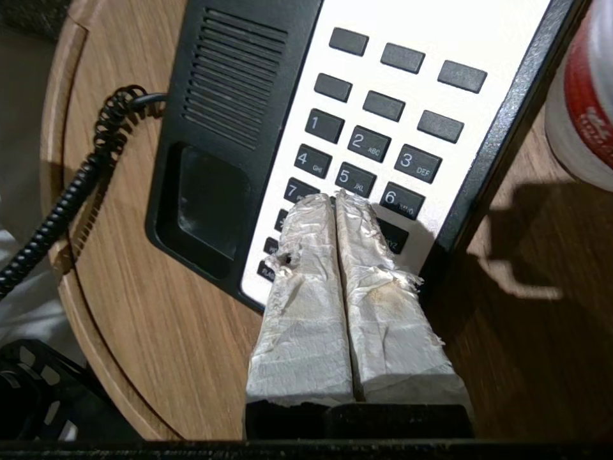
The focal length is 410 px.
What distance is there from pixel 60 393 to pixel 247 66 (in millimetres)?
486

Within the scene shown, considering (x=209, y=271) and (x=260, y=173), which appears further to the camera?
(x=209, y=271)

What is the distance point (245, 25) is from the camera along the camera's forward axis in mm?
168

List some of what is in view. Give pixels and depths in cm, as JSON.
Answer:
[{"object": "keys", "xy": [371, 140], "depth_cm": 15.1}]

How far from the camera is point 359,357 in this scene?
0.074m

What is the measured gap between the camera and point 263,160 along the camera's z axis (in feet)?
0.577

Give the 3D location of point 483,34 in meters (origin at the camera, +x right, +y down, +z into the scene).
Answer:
(0.055, -0.061, 0.129)

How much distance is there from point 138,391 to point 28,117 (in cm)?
36.0

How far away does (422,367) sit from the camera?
2.81 inches

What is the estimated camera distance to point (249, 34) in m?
0.169

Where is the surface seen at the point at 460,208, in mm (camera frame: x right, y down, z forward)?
(53, -7, 143)

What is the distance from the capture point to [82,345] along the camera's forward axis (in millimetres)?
294

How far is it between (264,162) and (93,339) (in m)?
0.212

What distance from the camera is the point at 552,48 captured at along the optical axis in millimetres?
123

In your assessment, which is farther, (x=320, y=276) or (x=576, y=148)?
(x=576, y=148)

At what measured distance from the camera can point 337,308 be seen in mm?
82

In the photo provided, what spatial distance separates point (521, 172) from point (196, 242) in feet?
0.518

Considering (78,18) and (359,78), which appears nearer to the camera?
(359,78)
